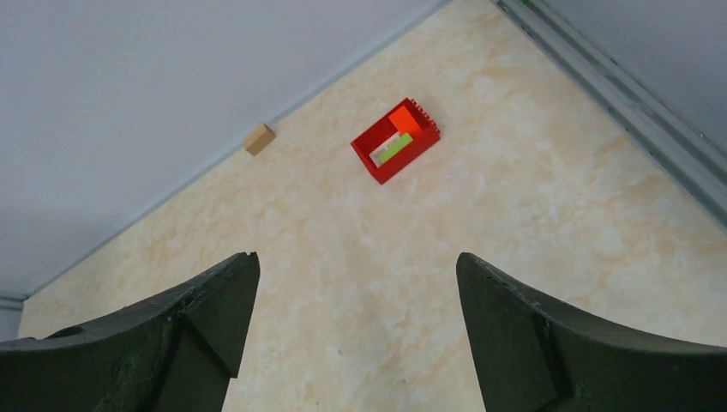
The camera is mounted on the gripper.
In this image, the depth of point <513, 133> is roughly 43cm.
In this image, the depth of point <57, 328> is roughly 71cm.
In this image, the depth of point <706, 152> is roughly 33cm.
